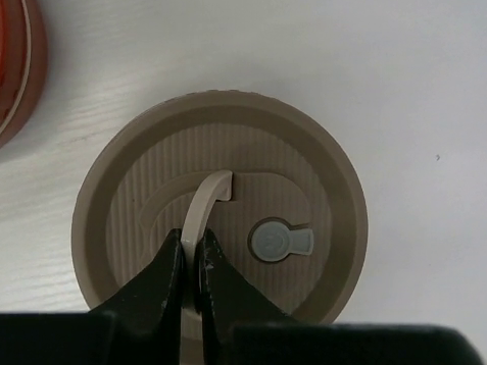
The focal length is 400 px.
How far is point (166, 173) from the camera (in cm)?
15.1
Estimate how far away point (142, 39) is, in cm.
19.2
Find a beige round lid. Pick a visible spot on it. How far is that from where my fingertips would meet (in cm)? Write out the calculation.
Where the fingertips would meet: pixel (192, 236), depth ≈ 14.9 cm
Beige round lid: pixel (296, 188), depth ≈ 15.3 cm
Forward = object depth - fingertip depth = 15.3 - 14.9 = 0.4 cm
Right of the fingertips ≈ 4.0 cm
Down from the fingertips ≈ -1.8 cm
Straight-line distance = √(forward² + right² + down²) = √(0.4² + 4.0² + (-1.8)²) = 4.4 cm
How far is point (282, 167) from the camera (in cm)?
15.3
